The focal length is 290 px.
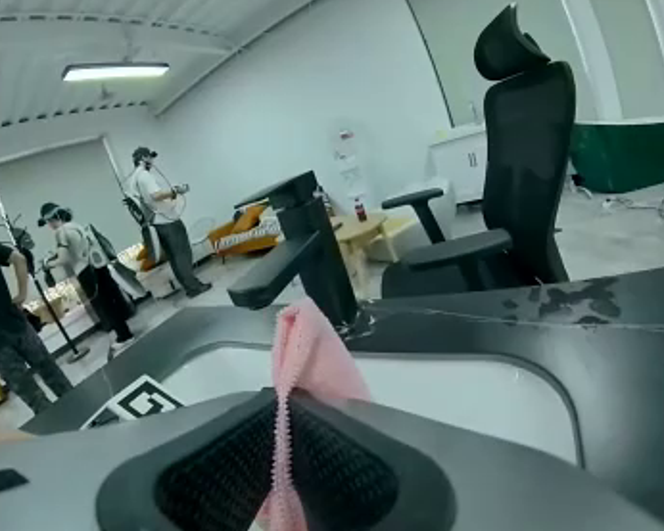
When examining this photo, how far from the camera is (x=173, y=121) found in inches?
145.44

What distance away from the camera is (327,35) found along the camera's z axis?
8.761ft

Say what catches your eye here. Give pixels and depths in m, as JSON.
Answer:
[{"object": "cloth", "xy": [309, 346], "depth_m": 0.119}]

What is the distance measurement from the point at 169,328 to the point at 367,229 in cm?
146.2

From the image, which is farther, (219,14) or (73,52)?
(219,14)

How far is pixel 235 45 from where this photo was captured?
112.10 inches

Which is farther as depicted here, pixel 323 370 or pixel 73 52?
pixel 73 52

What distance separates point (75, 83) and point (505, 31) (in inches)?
153.08

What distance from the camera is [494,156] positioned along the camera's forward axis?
3.010 ft

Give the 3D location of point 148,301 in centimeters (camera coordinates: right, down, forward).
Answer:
(-246.4, 53.0, 344.0)

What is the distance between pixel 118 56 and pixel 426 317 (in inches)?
147.09

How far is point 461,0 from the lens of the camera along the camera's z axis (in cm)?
221.3

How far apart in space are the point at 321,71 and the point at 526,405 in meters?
3.520

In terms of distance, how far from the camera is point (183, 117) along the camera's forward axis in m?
3.626

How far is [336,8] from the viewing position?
2.513m

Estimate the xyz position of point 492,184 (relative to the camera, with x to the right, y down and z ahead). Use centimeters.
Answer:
(56.9, -27.3, 95.6)

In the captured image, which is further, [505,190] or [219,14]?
[219,14]

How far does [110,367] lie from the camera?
16.12 inches
